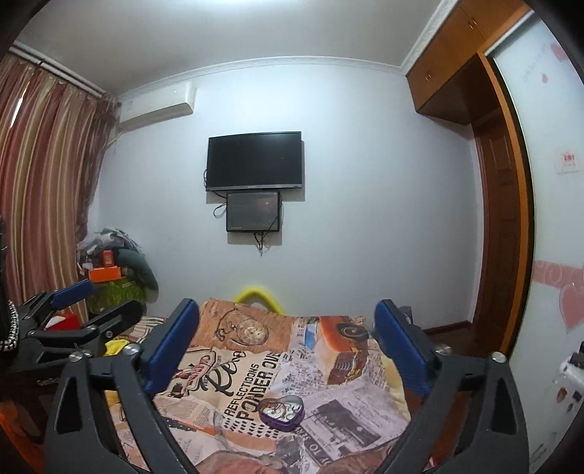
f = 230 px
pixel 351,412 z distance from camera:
1.3 ft
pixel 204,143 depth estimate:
5.5 ft
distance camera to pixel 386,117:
5.2 ft
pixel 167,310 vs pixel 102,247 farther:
pixel 167,310
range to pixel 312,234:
5.5 ft
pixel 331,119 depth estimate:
5.3 ft
